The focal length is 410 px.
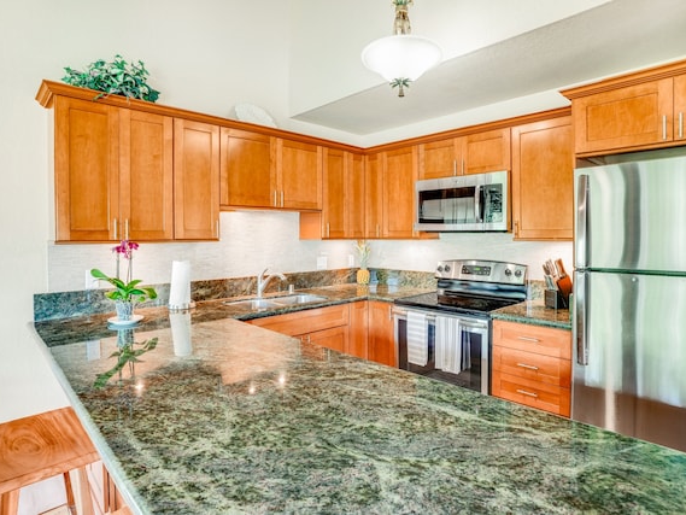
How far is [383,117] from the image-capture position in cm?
365

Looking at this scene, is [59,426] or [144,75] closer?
[59,426]

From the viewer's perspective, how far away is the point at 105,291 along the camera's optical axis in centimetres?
265

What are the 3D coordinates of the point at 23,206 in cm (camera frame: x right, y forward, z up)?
(-186, 240, 29)

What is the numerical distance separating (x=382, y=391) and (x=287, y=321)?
5.69ft

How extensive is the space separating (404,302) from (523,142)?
1.40 m

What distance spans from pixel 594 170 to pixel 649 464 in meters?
1.68

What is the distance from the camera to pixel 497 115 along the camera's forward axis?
3288 millimetres

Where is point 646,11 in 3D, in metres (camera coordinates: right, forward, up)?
(1.41, 1.93, 1.14)

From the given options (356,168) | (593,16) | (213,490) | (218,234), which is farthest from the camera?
(356,168)

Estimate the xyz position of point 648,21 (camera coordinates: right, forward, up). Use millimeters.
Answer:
(1484, 2026, 1150)

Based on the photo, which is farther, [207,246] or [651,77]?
[207,246]

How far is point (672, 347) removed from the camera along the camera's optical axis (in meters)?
1.92

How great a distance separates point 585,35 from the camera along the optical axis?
218 centimetres

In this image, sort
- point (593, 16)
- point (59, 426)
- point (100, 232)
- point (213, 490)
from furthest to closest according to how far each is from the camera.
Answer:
point (100, 232) → point (593, 16) → point (59, 426) → point (213, 490)

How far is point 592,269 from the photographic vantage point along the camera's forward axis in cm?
214

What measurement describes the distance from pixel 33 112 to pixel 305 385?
7.86ft

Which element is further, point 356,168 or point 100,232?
point 356,168

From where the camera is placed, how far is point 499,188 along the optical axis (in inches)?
116

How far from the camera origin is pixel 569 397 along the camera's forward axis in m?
2.32

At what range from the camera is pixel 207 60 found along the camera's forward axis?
3175mm

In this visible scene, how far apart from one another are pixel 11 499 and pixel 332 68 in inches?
121

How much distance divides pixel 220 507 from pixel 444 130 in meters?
3.40
